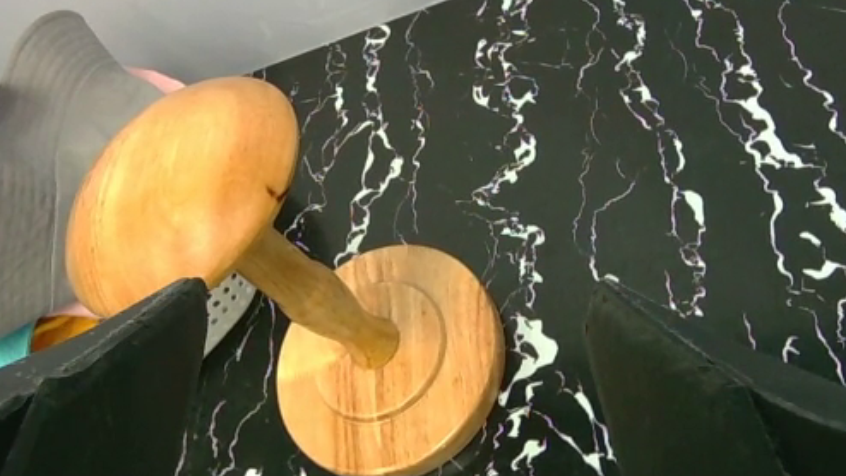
Q1. Sorting detections by x descending, would the grey bucket hat come before or after an object sitting exactly at the image centre?
A1. after

Q2. To move the grey bucket hat farther from the middle of the picture, which way would it have to go, right or left?
A2. left

